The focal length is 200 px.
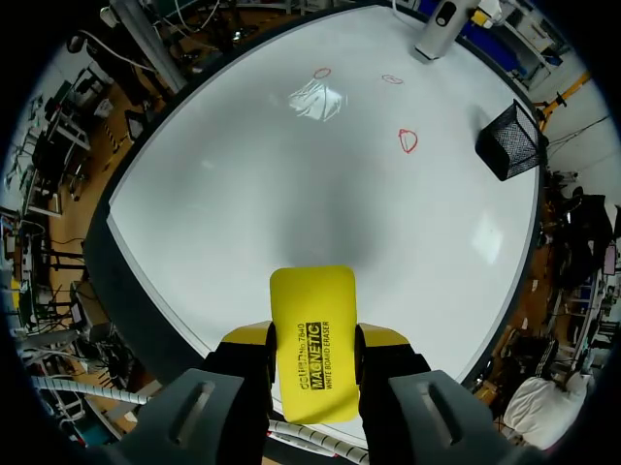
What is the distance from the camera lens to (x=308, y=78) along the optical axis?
224 mm

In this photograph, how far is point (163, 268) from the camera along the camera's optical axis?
0.636 feet

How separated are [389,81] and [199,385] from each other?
0.366m

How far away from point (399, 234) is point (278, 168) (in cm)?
14.5

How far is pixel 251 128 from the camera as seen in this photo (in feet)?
0.702

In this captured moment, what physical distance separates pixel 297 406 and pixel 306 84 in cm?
33.0

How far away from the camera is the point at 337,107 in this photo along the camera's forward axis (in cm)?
21.8

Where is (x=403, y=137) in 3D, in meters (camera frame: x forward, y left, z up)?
(0.214, -0.108, 0.123)

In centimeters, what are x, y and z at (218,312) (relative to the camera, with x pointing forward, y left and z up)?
(19.0, 10.3, -8.0)

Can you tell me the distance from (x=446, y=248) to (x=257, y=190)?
21.9 cm

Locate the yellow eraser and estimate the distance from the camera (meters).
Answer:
[312, 339], 0.093 meters

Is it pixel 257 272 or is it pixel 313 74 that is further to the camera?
pixel 313 74

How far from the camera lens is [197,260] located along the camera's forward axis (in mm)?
196

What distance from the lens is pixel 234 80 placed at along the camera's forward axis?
22.6cm

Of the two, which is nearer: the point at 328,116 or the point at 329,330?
the point at 329,330

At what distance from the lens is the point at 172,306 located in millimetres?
189

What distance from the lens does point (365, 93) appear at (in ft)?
0.729

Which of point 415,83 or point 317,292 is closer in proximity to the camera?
point 317,292
